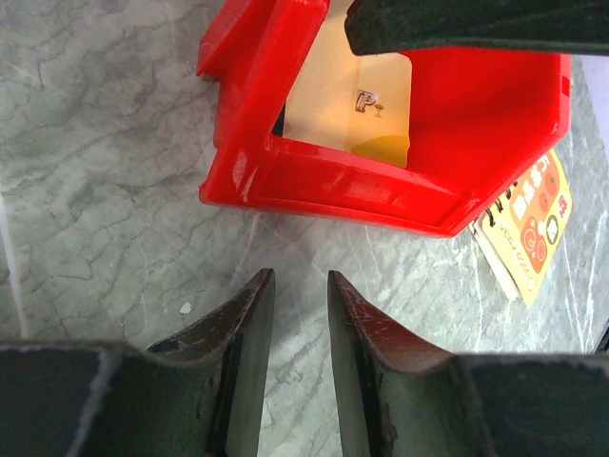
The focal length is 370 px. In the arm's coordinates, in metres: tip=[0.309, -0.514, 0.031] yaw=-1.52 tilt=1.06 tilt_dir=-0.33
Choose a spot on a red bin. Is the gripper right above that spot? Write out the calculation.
Red bin: pixel (489, 109)
Where the gripper would land: (287, 276)
Gap right in the picture ≈ 0.066 m
Gap up in the picture ≈ 0.070 m
Picture right, in the arm's axes = (cos(yaw), sin(yaw)) = (cos(-1.52), sin(-1.52)) = (0.051, -0.999)
Picture up, in the arm's axes = (-sin(yaw), cos(yaw)) = (0.999, 0.051)
Move = gap right × picture right + gap up × picture up = 0.066 × (0.051, -0.999) + 0.070 × (0.999, 0.051) = (0.073, -0.062) m
Target = tip + move = (0.309, -0.514) + (0.073, -0.062) = (0.382, -0.576) m
Distance to move = √(0.073² + (-0.062)²) = 0.096 m
Lined up (within 0.02 m)? 0.096 ≥ 0.02, so no
